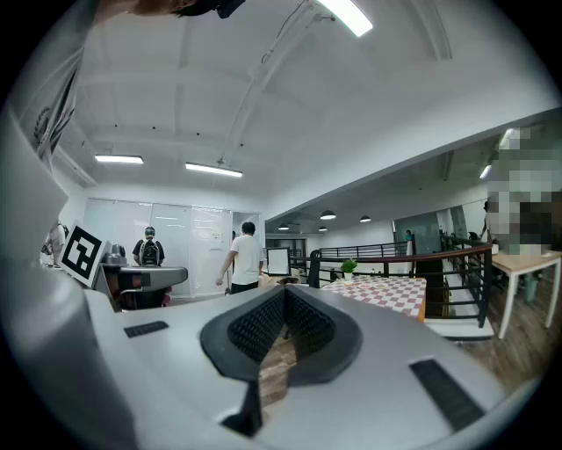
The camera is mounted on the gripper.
Input: please estimate depth for the checked table
Answer in meters. No need to be exact. Answer "not visible" if you can't see it.
Output: 1.0 m
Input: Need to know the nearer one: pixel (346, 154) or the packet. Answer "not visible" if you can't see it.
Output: not visible
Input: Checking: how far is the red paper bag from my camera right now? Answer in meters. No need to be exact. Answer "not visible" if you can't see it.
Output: not visible
Input: Tell me how far it is between pixel (170, 199) and pixel (231, 163). Answer in meters. No need to be exact.
Output: 2.0 m
Input: closest to cam between pixel (259, 221) and pixel (357, 235)?
Output: pixel (259, 221)
